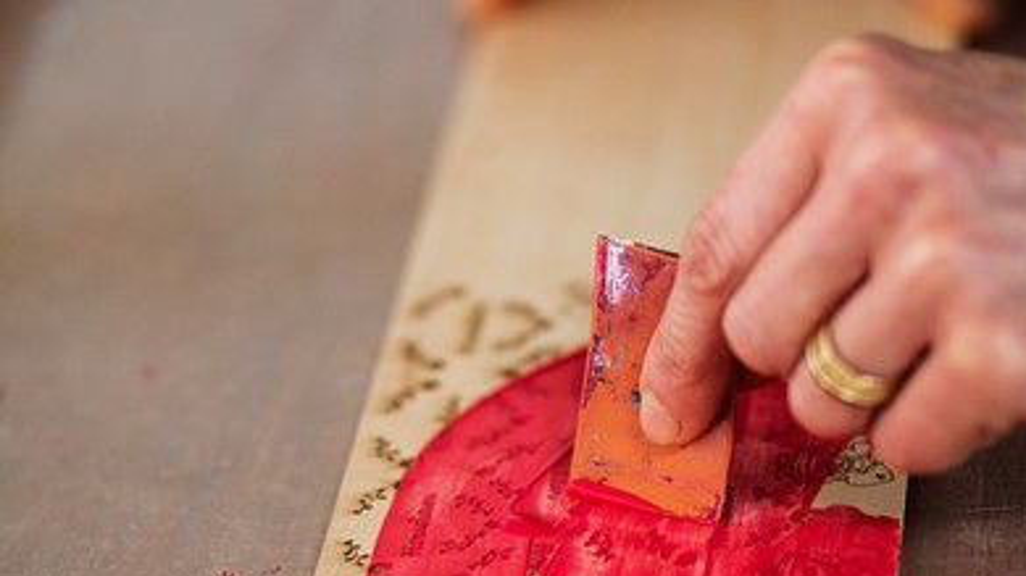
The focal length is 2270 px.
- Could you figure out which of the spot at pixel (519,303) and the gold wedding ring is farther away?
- The spot at pixel (519,303).
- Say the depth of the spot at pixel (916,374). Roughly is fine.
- Around 48 cm.
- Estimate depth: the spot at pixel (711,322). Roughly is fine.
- Around 51 cm.
